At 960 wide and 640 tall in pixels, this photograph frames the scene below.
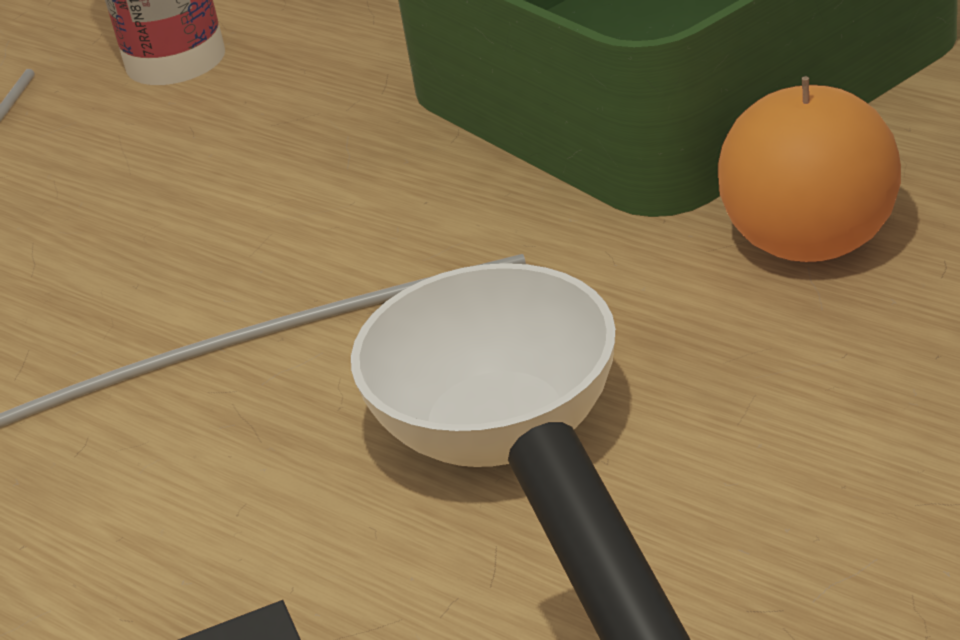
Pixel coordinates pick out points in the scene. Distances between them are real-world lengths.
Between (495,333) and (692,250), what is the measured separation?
0.317 feet

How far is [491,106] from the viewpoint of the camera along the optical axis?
786mm

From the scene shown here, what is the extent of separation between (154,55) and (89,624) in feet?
1.18

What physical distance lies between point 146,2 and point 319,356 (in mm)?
249

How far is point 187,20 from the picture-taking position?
87.1 cm

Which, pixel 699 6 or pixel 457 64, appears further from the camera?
pixel 699 6

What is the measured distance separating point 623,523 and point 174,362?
0.830 ft

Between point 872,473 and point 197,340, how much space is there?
269 mm

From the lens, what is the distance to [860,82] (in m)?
0.78

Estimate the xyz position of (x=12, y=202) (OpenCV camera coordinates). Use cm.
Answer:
(-20.9, -5.3, 81.9)

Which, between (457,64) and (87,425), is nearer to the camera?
(87,425)

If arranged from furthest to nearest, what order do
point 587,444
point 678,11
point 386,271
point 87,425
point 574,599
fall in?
point 678,11 > point 386,271 > point 87,425 > point 587,444 > point 574,599

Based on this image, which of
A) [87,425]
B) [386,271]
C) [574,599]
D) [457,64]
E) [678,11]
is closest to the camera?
[574,599]

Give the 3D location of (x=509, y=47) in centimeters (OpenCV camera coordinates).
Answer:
(1.2, -11.2, 75.2)

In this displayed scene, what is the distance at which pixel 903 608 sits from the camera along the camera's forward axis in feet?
1.83

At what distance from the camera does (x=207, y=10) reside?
88.1 cm

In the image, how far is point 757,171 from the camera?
669 mm

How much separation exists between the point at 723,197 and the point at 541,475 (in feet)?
0.68

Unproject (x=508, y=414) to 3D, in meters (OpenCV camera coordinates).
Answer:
(0.010, 0.034, 0.648)

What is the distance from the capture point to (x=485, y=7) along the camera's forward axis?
75.2 centimetres

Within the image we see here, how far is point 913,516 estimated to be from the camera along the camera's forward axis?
587 millimetres

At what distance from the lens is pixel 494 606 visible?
58.1cm
